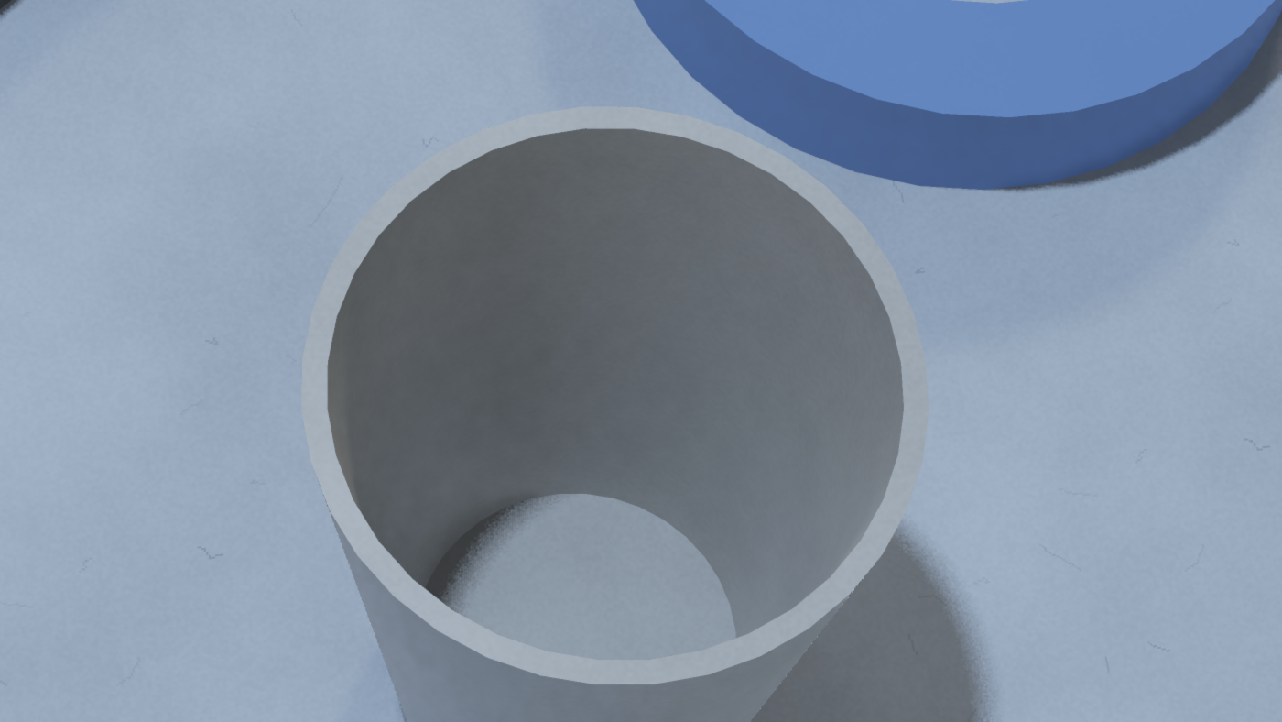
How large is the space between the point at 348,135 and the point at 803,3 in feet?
0.238

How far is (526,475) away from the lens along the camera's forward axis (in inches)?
19.96

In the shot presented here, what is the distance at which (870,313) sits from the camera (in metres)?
0.431

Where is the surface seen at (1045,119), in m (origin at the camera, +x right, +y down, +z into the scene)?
(0.060, -0.036, 0.524)

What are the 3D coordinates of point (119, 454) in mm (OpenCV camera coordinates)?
(-76, 14, 516)

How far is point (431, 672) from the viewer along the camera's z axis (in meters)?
0.433

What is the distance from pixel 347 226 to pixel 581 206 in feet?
0.305

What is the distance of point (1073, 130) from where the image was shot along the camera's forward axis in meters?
0.529

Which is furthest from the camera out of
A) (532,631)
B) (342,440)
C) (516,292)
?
(532,631)

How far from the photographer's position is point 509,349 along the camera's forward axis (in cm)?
47.4

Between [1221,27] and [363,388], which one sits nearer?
[363,388]

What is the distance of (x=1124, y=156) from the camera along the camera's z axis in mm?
546

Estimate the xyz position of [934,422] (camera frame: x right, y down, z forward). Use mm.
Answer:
(44, 9, 527)

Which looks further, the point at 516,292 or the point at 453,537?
the point at 453,537

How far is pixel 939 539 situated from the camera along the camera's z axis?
1.706ft

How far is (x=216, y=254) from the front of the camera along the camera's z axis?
53.0cm

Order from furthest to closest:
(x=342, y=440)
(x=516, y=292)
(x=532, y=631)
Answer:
(x=532, y=631) > (x=516, y=292) > (x=342, y=440)

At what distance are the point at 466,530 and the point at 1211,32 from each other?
134mm

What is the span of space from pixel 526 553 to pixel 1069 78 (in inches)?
4.21

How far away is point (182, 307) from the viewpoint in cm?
52.7

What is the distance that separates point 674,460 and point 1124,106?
8.9cm

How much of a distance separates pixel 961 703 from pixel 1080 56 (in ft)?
0.321

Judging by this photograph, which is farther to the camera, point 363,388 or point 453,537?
point 453,537
